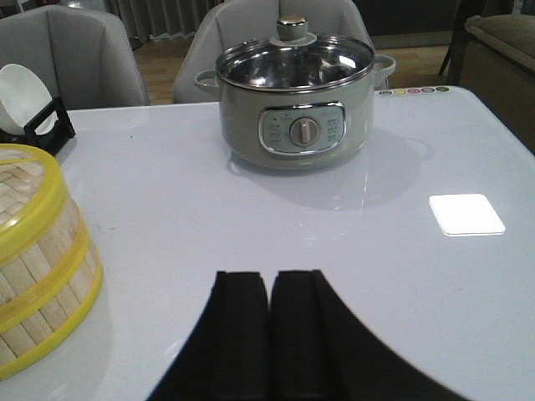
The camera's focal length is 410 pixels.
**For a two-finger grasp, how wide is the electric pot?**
0.25 m

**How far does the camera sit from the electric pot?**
0.53 m

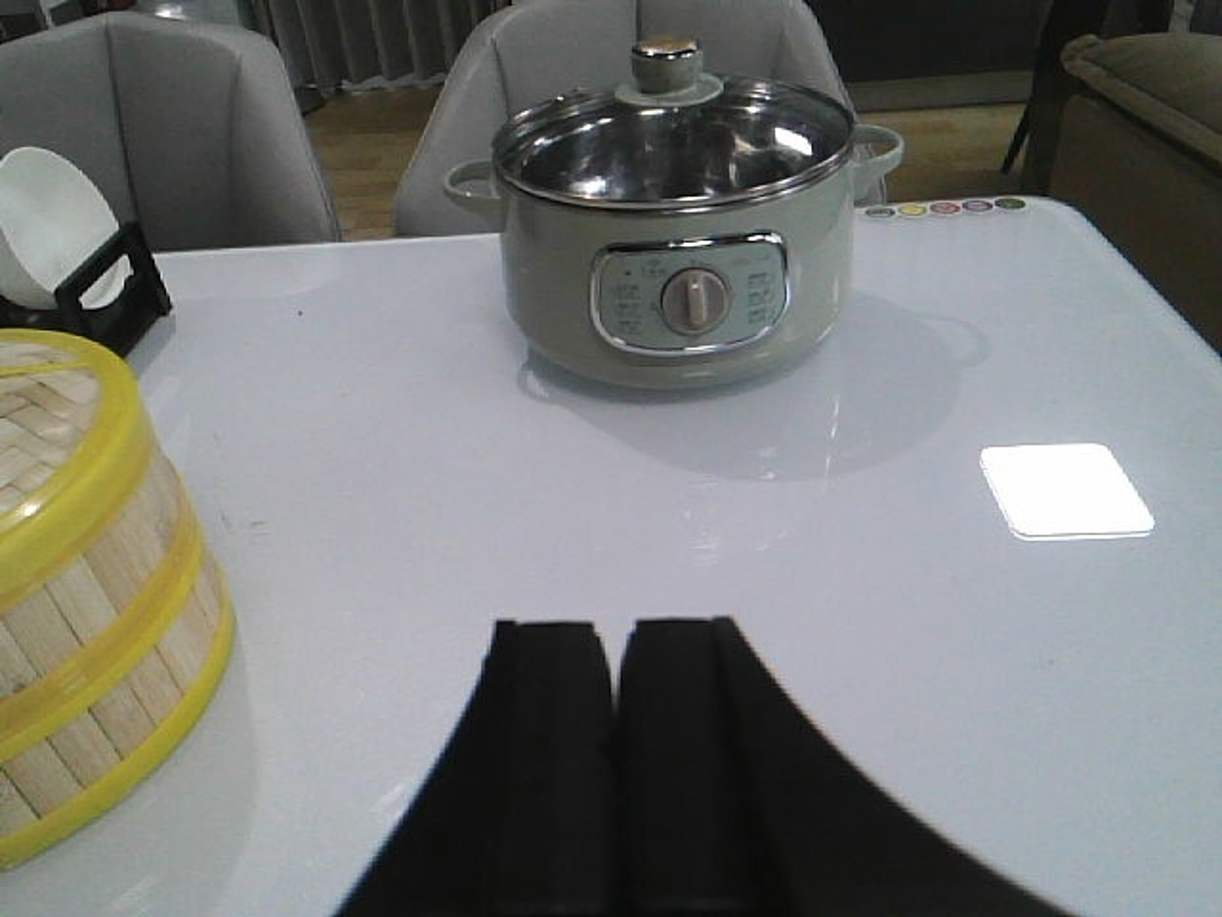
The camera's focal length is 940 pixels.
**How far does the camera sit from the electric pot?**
0.53 m

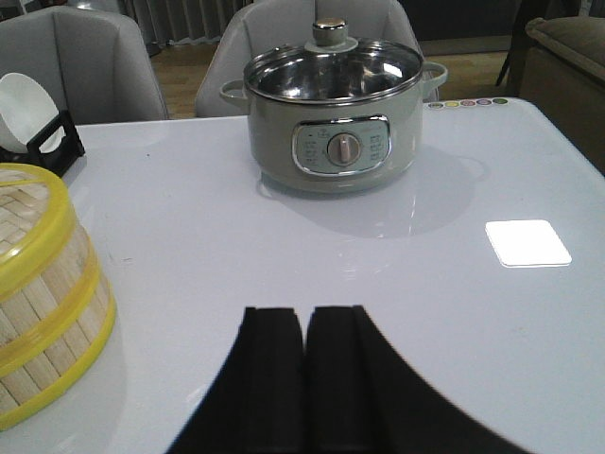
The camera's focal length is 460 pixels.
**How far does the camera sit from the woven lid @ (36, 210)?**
0.39 m

